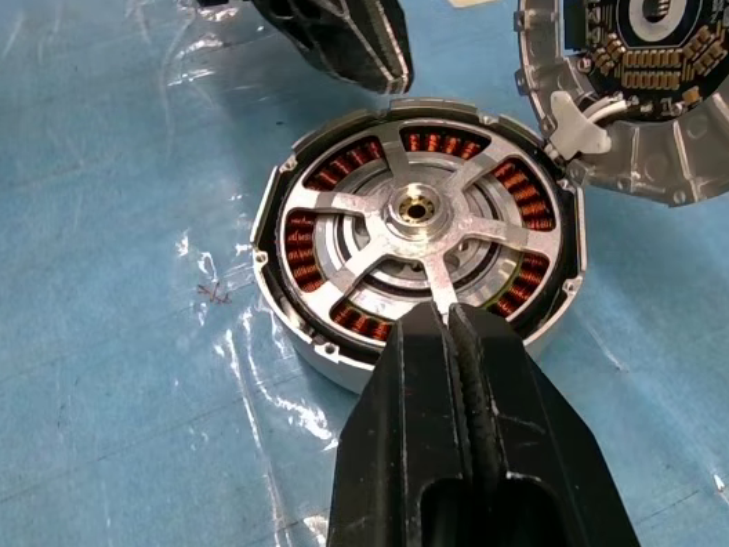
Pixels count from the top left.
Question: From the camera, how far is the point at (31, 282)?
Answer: roughly 7.7 in

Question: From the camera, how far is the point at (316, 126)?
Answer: roughly 8.7 in

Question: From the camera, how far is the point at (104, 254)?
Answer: roughly 7.9 in

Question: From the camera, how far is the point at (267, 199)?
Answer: roughly 6.2 in

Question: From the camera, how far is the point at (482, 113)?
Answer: roughly 6.6 in

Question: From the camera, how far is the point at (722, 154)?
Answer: roughly 4.4 in

